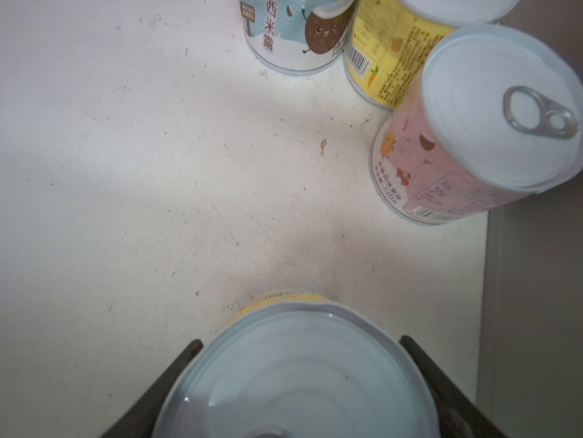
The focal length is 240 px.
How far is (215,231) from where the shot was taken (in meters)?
0.143

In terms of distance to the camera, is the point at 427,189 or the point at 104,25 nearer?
the point at 427,189

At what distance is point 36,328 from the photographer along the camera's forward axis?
12.7 centimetres

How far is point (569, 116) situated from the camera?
10.2 cm

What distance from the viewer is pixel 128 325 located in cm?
13.0

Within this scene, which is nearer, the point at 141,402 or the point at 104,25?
the point at 141,402

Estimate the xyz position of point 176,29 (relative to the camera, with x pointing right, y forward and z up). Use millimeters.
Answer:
(-80, 169, 122)

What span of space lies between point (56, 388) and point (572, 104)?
0.268m

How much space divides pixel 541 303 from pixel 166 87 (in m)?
0.236

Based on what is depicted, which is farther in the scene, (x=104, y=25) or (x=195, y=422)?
(x=104, y=25)

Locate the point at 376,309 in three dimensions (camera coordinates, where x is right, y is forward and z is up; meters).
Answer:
(0.049, 0.139, -0.048)

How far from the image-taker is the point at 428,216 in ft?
0.454

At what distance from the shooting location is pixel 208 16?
17.3cm

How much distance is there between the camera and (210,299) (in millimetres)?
135

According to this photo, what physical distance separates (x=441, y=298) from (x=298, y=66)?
163mm

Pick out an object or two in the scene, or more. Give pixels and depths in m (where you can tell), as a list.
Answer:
- counter [441, 285]: 0.144 m
- pink can [475, 152]: 0.097 m
- yellow can [297, 382]
- table [96, 190]: 0.143 m

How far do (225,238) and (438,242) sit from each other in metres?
0.129

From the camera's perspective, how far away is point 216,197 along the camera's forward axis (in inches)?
5.77
